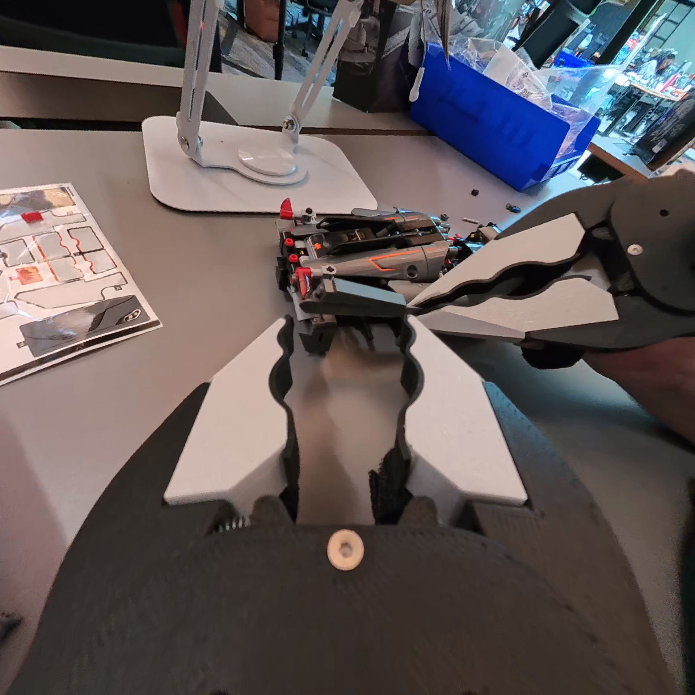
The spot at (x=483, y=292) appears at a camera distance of 17.4 cm.
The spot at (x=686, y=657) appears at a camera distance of 16.1 cm.
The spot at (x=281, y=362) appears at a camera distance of 10.1 cm.
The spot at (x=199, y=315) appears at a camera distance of 19.8 cm.
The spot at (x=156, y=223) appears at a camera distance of 23.4 cm.
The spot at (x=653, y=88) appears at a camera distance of 410.7 cm.
